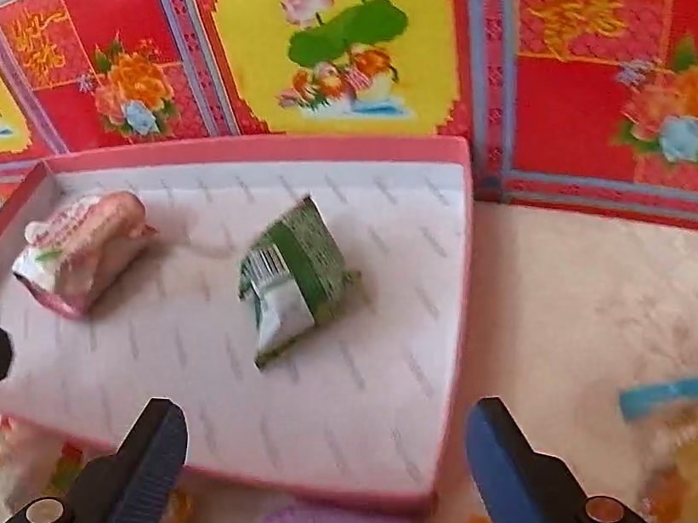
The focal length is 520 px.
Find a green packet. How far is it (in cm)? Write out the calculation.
Position in the image: (296, 277)
Endpoints: (256, 240), (314, 327)
Span in the image = √((314 − 256)² + (327 − 240)²) = 105 px
Physical span ≈ 4.2 cm
Depth = focal length × physical span / span in the image = 520 × 4.2 / 105 = 20.8 cm
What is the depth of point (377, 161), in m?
0.26
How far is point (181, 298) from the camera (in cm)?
24.7
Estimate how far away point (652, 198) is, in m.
0.23
